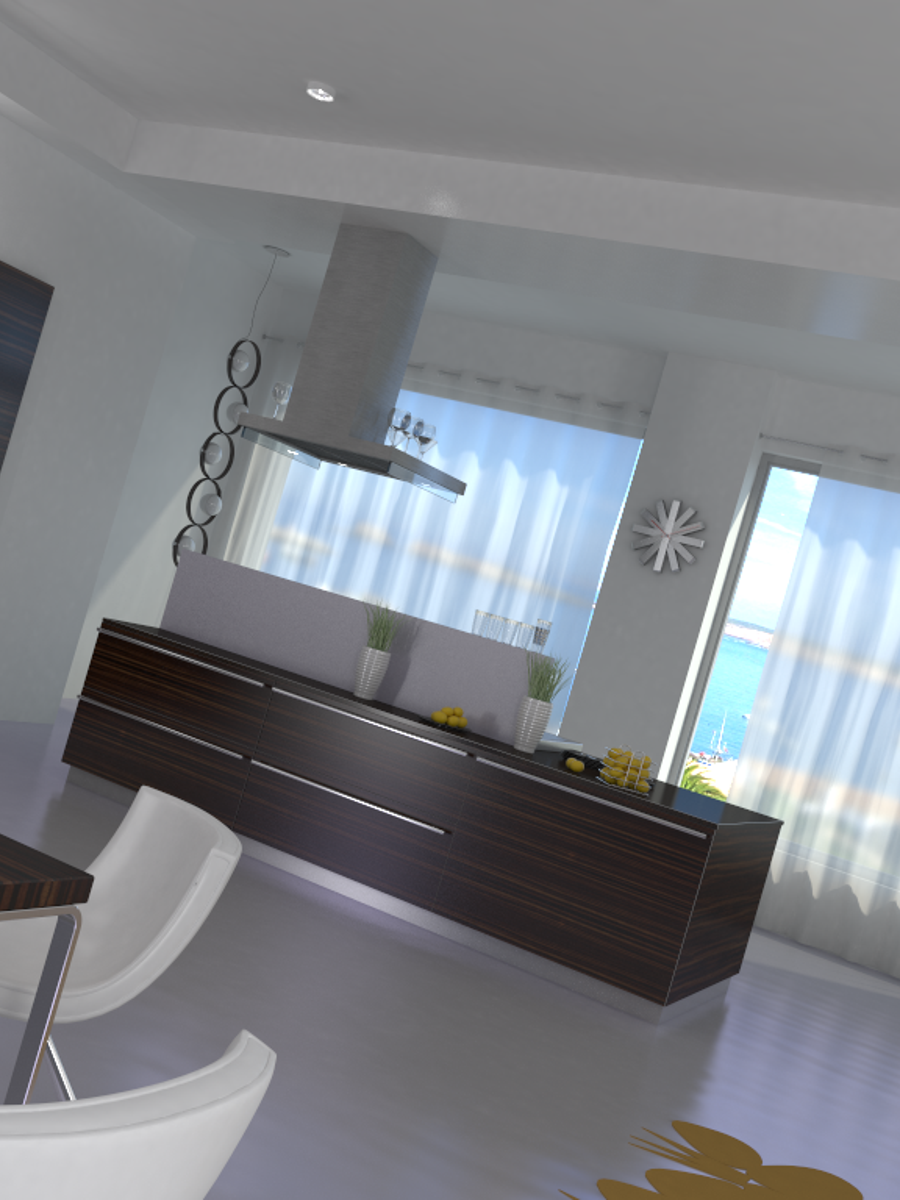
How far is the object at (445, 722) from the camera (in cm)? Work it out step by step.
Edges: (430, 716), (467, 725)
Physical size ~ 17.8 cm
Apparent size = sqrt((467 - 430)**2 + (725 - 716)**2) = 38 px
Focal length ~ 1390 px
Distance from the camera = focal length * physical size / apparent size = 1390 * 17.8 / 38 = 651.1 cm
